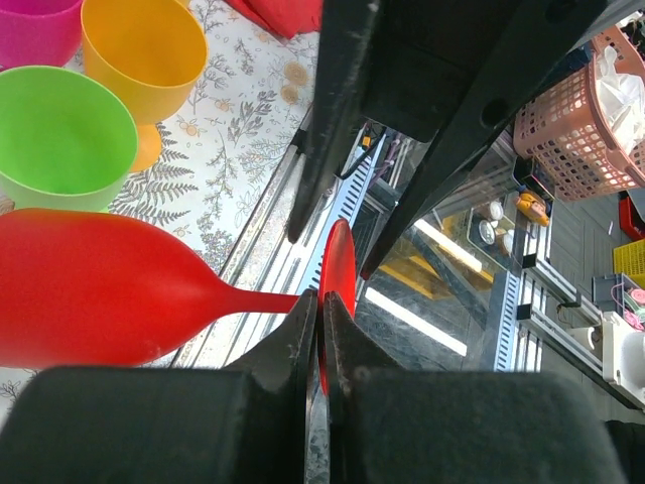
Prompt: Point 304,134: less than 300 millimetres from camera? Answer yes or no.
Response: No

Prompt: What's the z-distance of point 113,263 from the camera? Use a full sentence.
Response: The photo places point 113,263 at a depth of 160 millimetres.

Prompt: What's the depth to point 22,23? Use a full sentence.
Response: The camera depth at point 22,23 is 238 millimetres.

